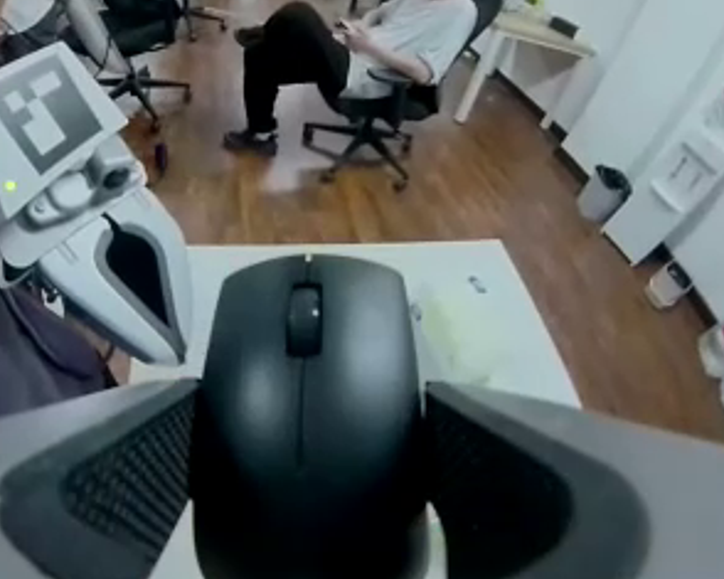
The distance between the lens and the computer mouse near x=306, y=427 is 0.101 m.
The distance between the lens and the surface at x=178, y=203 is 1.508 m.
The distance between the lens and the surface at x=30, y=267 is 0.158 m.
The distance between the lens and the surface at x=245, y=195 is 1.636 m.
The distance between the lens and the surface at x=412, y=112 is 1.586 m.
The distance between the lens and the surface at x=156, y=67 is 2.049 m.
